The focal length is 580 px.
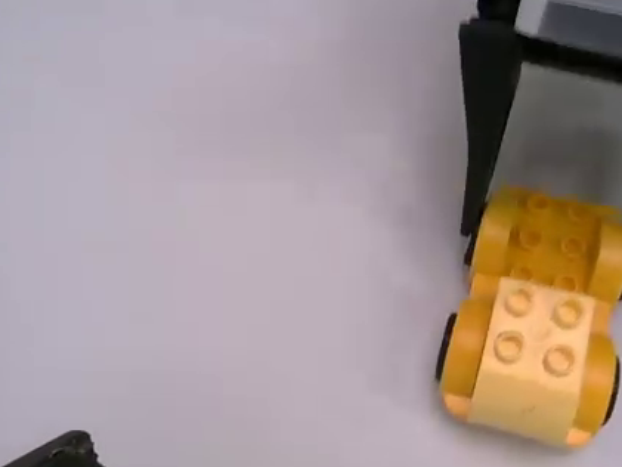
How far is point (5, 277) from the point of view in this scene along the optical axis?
0.278 m

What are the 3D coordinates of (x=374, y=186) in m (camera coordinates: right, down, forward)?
(0.029, -0.021, 0.263)

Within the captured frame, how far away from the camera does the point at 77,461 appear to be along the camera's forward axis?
0.296 ft

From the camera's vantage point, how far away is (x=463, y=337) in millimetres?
193

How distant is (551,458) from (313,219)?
0.453ft

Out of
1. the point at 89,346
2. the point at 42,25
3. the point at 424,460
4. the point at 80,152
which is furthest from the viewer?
the point at 42,25

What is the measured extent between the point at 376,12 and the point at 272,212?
0.426ft

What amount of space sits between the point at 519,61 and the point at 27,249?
23.1 cm

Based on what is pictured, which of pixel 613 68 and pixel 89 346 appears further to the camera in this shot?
pixel 89 346

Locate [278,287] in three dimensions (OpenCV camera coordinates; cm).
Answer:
(-1.3, 2.3, 24.9)

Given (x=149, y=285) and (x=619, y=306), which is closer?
(x=619, y=306)

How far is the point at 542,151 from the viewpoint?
0.255 meters

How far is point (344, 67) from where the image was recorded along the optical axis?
29.9 centimetres

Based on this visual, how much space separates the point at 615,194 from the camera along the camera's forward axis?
0.238m

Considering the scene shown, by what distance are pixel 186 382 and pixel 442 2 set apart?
0.231 meters

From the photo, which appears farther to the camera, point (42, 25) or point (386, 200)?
point (42, 25)

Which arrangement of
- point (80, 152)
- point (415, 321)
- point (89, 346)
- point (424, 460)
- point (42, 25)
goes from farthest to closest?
point (42, 25), point (80, 152), point (89, 346), point (415, 321), point (424, 460)

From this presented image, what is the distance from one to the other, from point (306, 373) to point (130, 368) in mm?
74

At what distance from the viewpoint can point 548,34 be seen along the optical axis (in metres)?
0.132

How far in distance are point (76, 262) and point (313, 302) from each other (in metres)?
0.113

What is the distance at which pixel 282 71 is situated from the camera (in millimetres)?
305

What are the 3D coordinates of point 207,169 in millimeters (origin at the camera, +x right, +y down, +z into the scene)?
(-49, -30, 285)

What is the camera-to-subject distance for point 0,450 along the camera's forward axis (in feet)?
0.786
